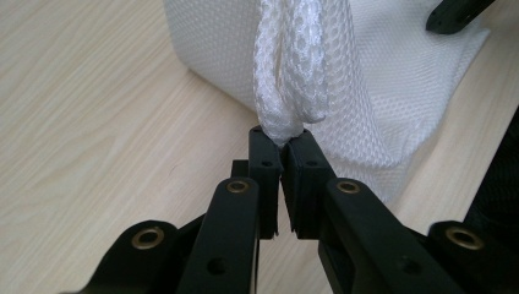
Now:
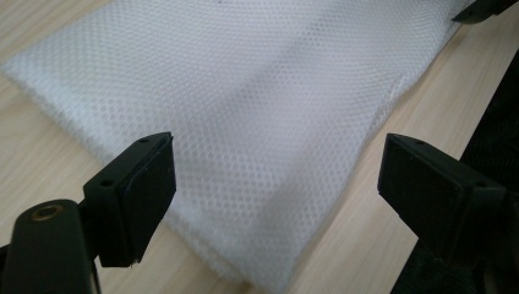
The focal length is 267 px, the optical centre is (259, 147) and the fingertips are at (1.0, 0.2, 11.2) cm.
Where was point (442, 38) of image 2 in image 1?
[451, 83]
